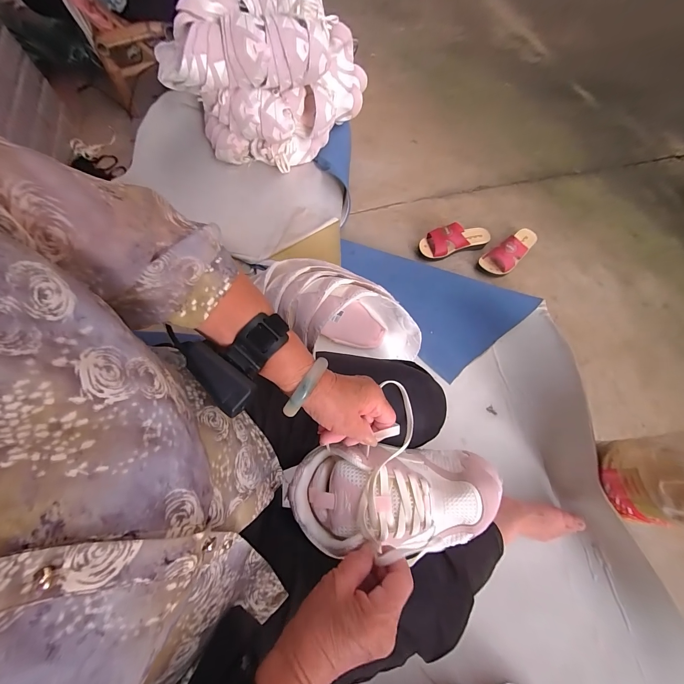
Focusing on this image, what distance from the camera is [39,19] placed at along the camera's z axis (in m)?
1.160

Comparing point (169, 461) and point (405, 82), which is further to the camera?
point (405, 82)

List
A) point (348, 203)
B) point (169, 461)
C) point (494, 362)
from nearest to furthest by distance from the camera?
point (169, 461), point (494, 362), point (348, 203)

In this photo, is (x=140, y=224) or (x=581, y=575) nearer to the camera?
(x=140, y=224)

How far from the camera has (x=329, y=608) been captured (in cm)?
24.4

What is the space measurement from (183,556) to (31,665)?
0.064m

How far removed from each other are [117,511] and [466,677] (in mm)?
729

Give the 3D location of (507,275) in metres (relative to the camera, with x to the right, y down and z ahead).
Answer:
(0.498, -0.200, 0.921)

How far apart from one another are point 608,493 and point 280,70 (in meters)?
1.226

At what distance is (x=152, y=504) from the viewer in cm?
17.9

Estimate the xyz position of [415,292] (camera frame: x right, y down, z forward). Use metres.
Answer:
(0.201, -0.136, 0.843)

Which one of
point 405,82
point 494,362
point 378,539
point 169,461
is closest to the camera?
point 169,461

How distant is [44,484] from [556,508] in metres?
0.806

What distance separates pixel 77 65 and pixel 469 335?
1.755 metres

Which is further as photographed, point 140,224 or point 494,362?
point 494,362

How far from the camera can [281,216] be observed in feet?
3.307

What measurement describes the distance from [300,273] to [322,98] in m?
0.765

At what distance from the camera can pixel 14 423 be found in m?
0.141

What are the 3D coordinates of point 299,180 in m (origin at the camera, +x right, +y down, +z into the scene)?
(-0.145, -0.547, 1.036)

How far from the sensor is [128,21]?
97.0 cm

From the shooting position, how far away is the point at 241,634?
0.875ft

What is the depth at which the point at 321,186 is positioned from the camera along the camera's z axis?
1007mm

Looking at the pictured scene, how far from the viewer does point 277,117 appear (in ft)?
2.917
